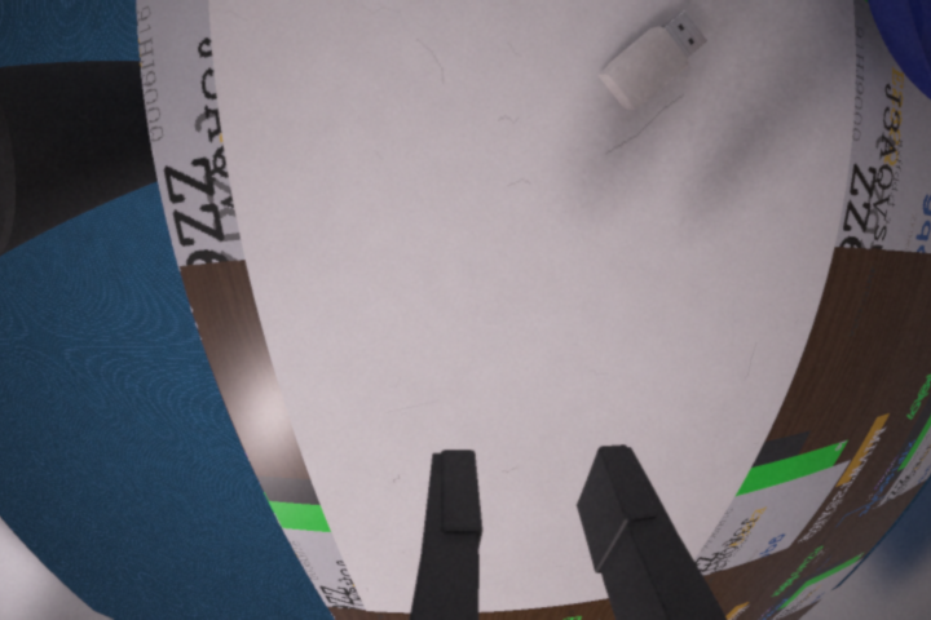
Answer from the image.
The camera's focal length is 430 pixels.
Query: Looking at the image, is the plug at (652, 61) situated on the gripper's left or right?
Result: Right.
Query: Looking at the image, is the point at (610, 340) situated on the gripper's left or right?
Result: Right.
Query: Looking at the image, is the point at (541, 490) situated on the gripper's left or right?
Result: Right.
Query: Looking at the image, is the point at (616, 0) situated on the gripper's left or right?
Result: Right.
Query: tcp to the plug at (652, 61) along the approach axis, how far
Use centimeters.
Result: Roughly 5.2 centimeters.
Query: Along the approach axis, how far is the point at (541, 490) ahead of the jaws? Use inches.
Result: Roughly 2.5 inches.
